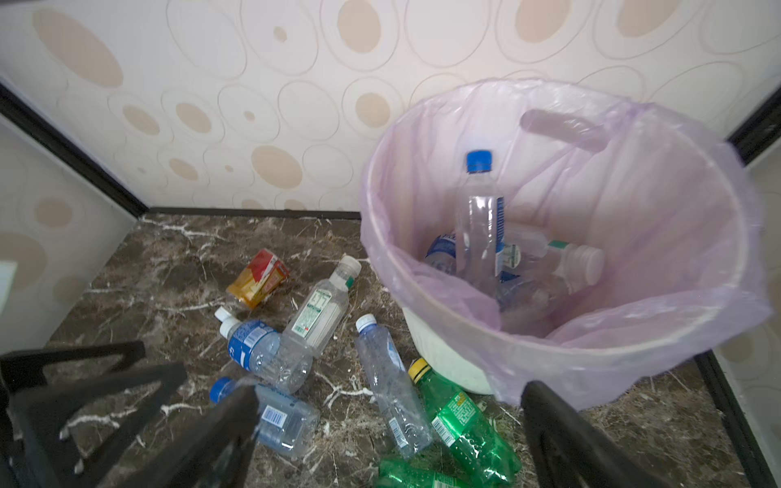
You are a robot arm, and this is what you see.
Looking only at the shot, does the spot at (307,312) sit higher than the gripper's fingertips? yes
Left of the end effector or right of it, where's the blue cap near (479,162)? right
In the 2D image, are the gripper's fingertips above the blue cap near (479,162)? no
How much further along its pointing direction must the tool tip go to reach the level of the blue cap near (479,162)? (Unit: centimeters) 27.1
